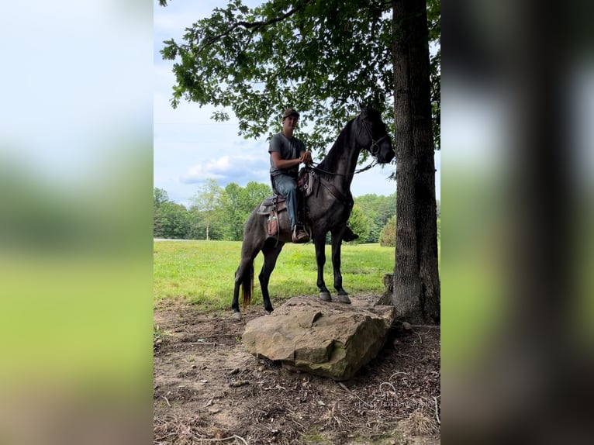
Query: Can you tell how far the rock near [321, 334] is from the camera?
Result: 4.16 meters.
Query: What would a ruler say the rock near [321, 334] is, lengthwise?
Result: 1.37 meters.
